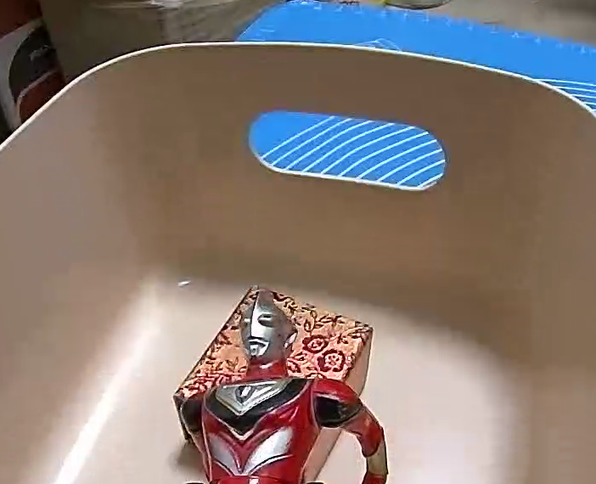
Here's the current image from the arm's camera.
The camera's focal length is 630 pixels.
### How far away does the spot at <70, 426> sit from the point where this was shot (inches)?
9.7

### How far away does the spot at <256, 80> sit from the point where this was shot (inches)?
9.9

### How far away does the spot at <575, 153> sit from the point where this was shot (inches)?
8.1

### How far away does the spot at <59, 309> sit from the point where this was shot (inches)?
9.6

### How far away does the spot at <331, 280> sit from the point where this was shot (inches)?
11.7

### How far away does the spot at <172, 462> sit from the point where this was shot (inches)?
9.5

